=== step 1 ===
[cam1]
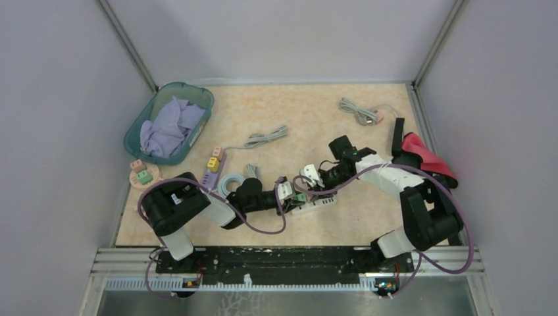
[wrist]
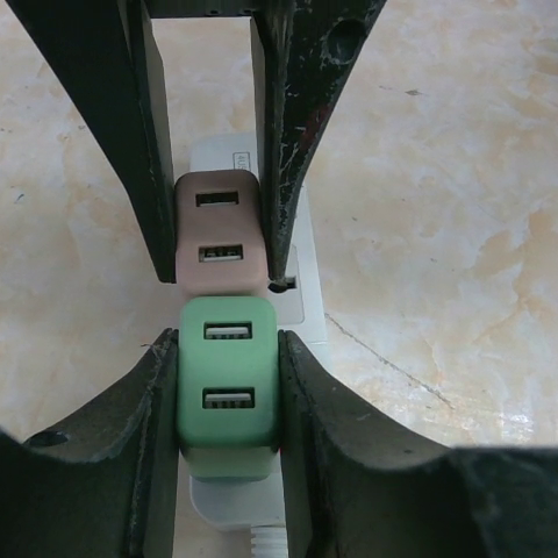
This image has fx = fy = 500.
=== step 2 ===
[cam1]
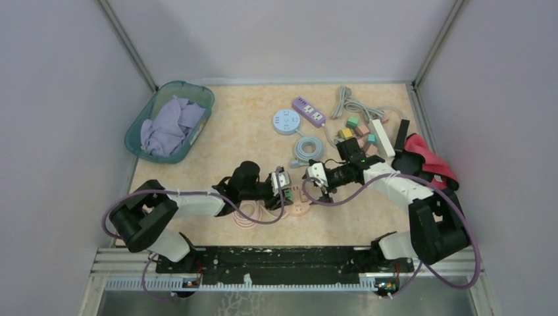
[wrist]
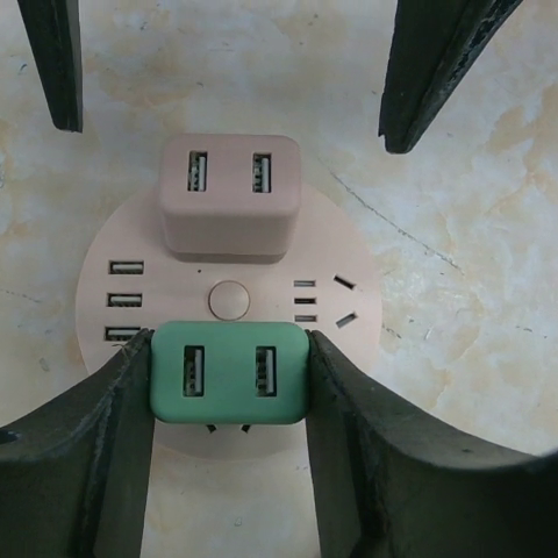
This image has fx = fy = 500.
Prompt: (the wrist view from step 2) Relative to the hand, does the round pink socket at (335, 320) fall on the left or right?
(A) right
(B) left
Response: (A)

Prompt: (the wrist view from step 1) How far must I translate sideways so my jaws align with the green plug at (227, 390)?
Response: left 0.001 m

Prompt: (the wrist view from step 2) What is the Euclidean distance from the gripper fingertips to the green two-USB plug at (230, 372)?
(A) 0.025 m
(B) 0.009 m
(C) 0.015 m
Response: (A)

